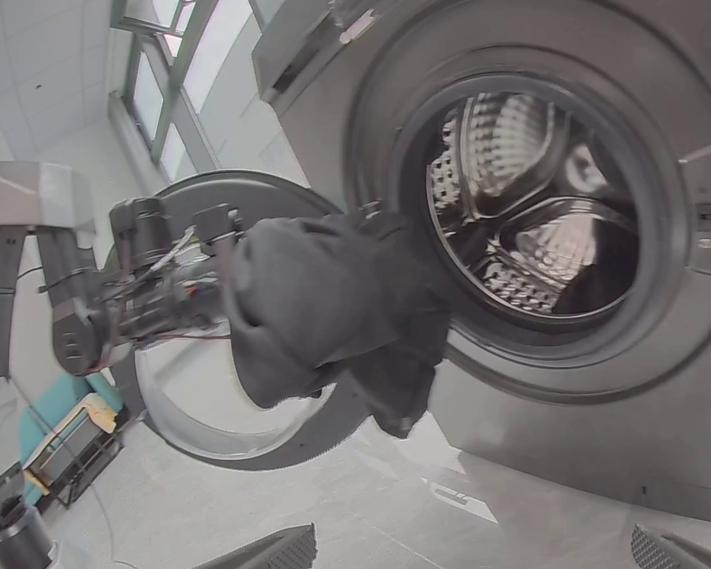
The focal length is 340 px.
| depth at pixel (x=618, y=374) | 280mm |
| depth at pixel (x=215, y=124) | 2343mm |
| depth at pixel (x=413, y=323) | 246mm |
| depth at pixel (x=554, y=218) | 551mm |
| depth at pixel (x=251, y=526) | 790mm |
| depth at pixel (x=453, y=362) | 488mm |
